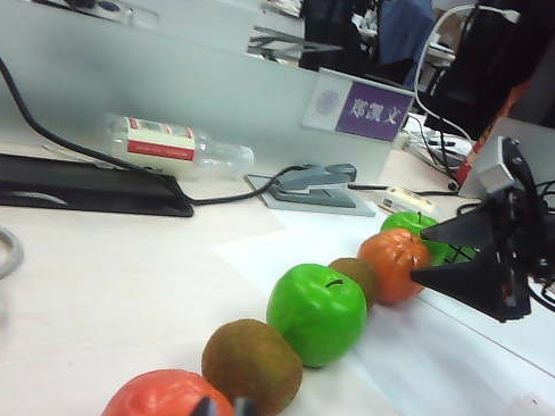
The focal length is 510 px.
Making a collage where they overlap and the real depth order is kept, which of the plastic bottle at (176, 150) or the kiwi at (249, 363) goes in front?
the kiwi
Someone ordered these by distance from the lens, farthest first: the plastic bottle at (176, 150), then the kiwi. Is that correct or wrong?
correct
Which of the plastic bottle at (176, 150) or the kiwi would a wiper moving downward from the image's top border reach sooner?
the plastic bottle
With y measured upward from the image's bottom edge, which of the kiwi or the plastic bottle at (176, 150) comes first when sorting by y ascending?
the kiwi
